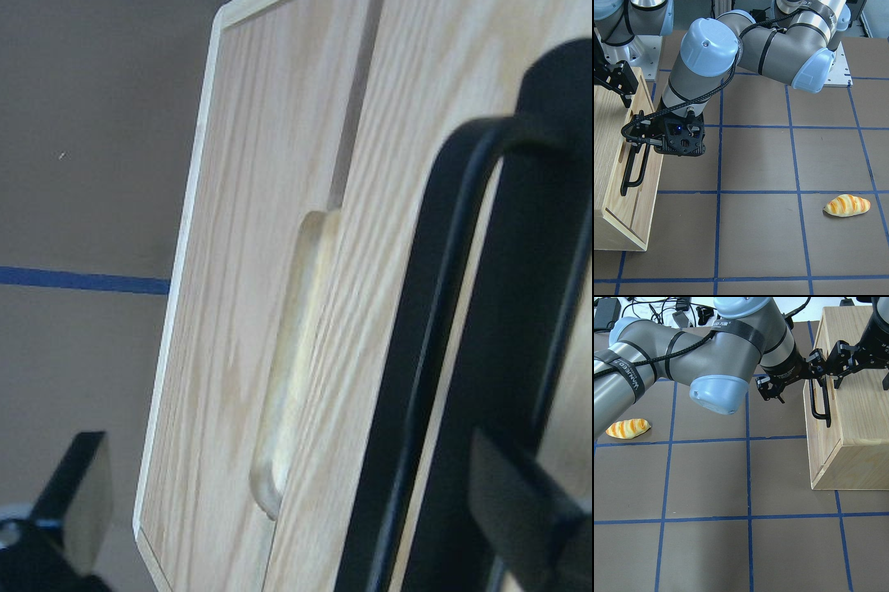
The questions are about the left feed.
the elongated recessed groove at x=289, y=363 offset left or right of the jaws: 0.004 m right
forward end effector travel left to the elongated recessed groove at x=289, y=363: 0.088 m
